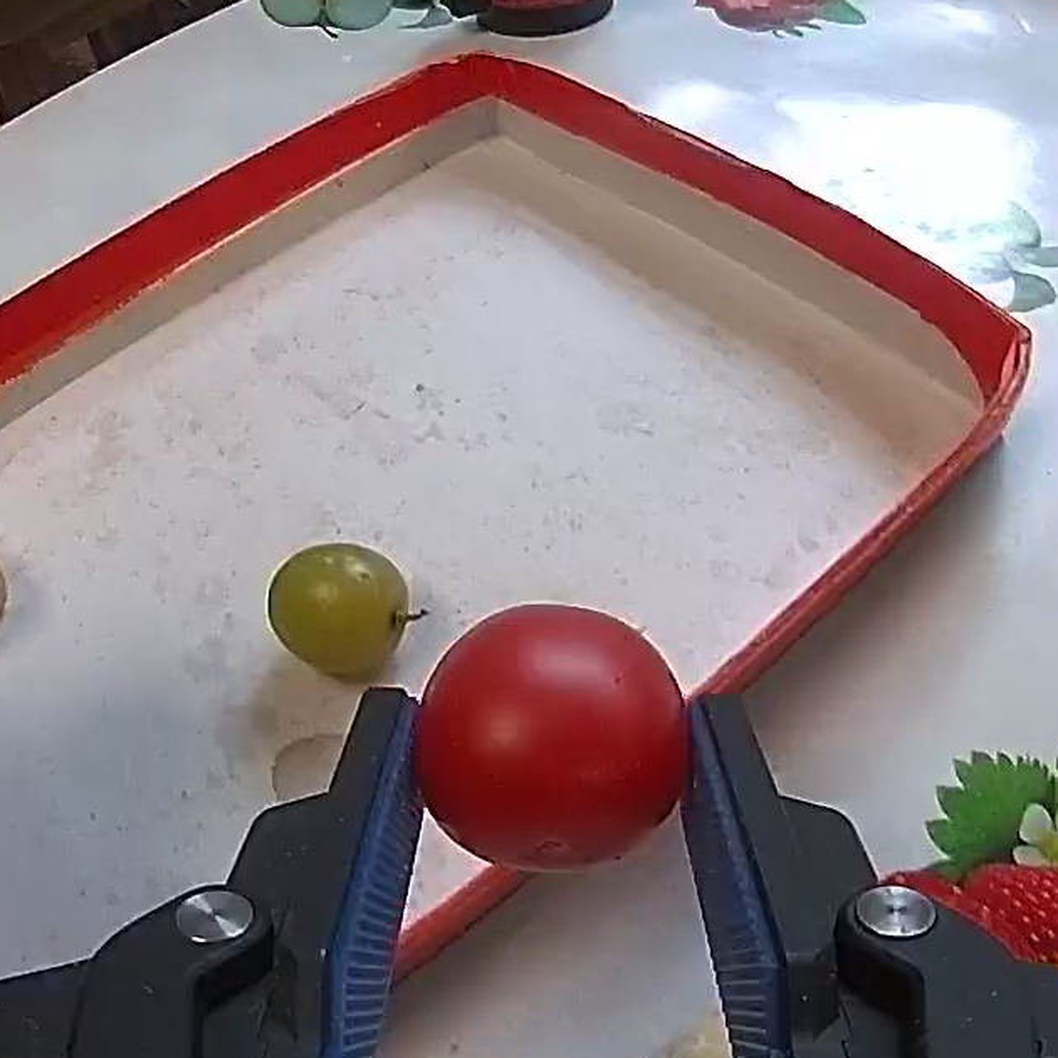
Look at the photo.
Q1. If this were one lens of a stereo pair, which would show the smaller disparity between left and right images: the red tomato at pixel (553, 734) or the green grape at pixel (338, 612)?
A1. the green grape

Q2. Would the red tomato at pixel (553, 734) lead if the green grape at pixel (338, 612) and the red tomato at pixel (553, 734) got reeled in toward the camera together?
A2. yes

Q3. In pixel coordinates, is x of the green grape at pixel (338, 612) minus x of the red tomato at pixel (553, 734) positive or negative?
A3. negative

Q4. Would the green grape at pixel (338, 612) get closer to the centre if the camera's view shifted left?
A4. yes

